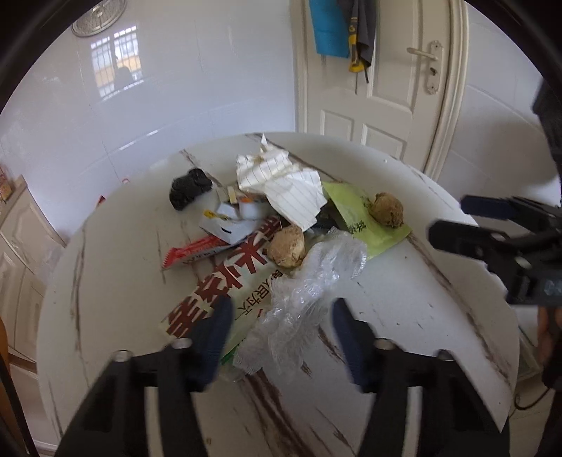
Q1. distance camera the spot at <136, 377>
A1. About 6.0cm.

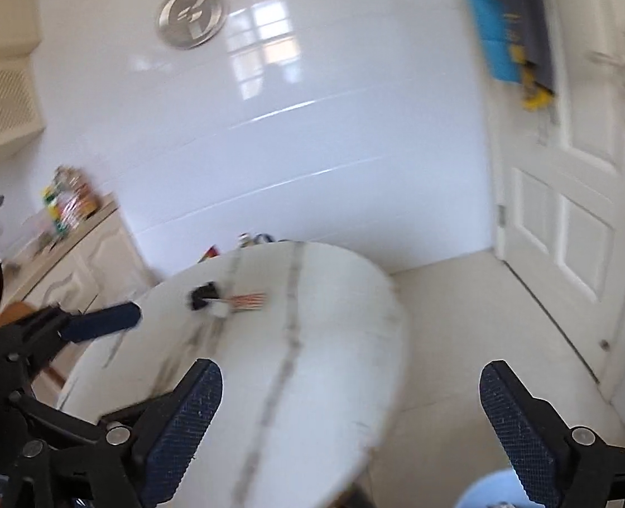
Q2. distance camera the spot at <214, 295>
A2. About 52.2cm.

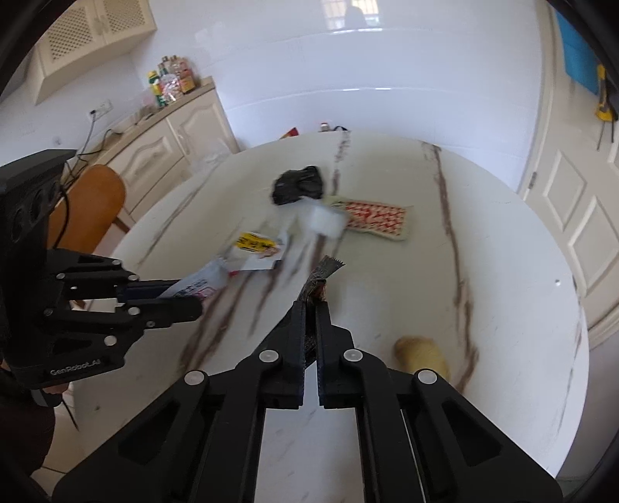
Q3. distance camera the spot at <264, 96>
A3. About 103.9cm.

